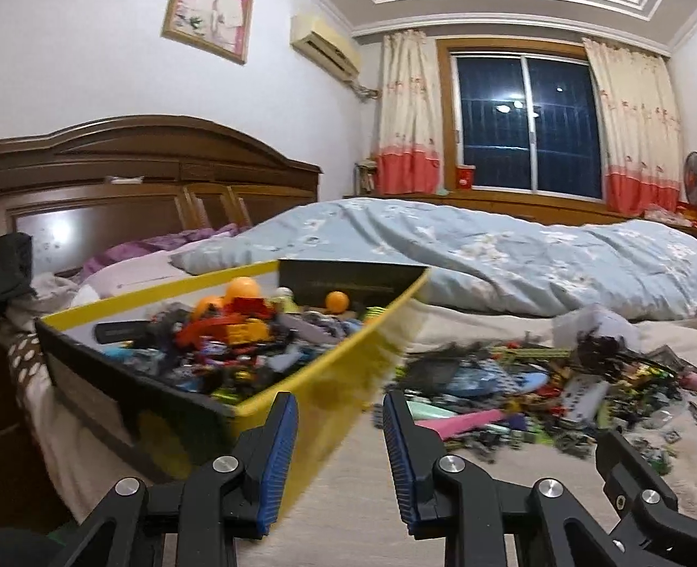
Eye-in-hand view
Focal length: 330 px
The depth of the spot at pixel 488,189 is 2681 mm.
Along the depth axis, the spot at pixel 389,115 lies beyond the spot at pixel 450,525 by 2543 mm.
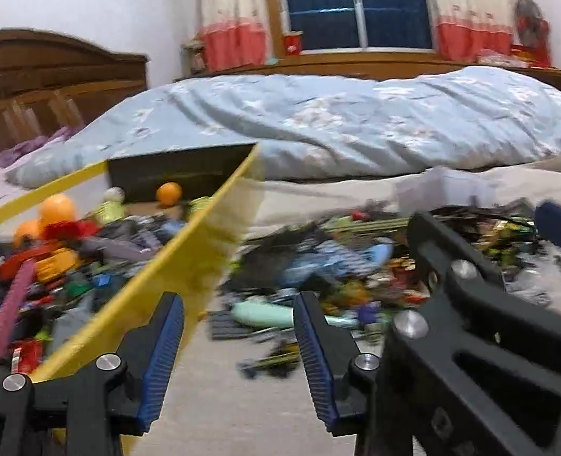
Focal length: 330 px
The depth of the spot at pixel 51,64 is 1055 mm.
